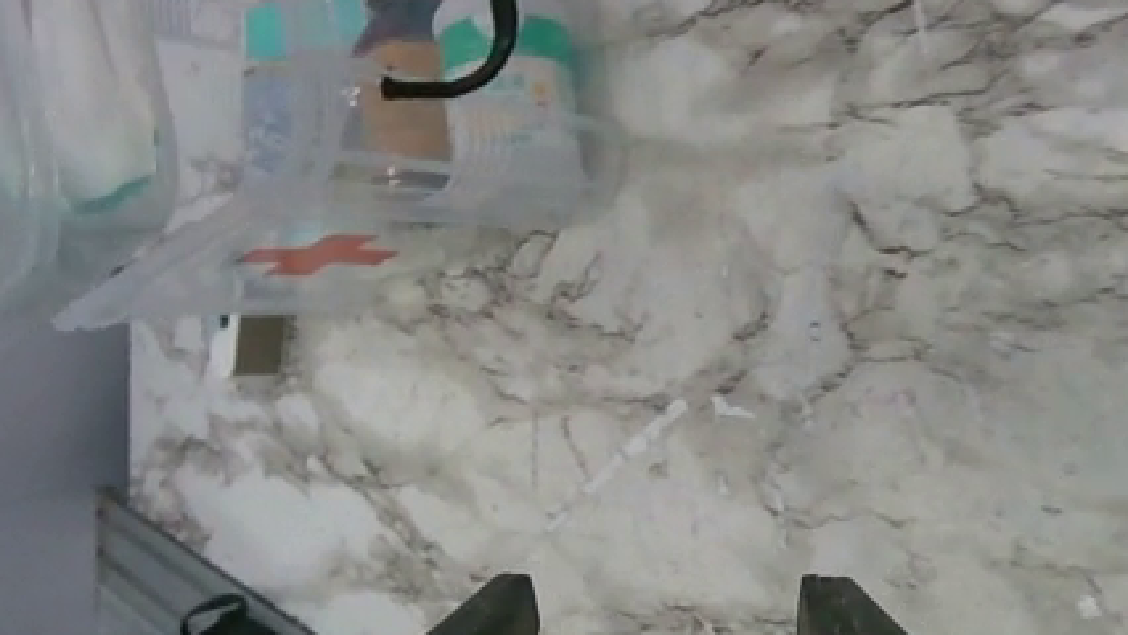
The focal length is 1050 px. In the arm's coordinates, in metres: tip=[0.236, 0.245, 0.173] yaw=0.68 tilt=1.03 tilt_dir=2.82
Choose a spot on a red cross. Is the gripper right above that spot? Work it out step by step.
Red cross: at (289, 260)
Spot straight below the gripper: (1097, 496)
Error right in the image: about -0.265 m
Error up in the image: about 0.076 m
Image right, in the arm's axes = (cos(yaw), sin(yaw)) = (cos(0.68), sin(0.68)) = (0.778, 0.629)
Image up, in the arm's axes = (-sin(yaw), cos(yaw)) = (-0.629, 0.778)
Move = error right * image right + error up * image up = -0.265 * (0.778, 0.629) + 0.076 * (-0.629, 0.778) = (-0.254, -0.108) m
Target = tip + move = (0.236, 0.245) + (-0.254, -0.108) = (-0.018, 0.137) m
Length of the move = sqrt((-0.254)^2 + (-0.108)^2) = 0.276 m
Lined up (within 0.02 m)? 0.276 >= 0.02, so no
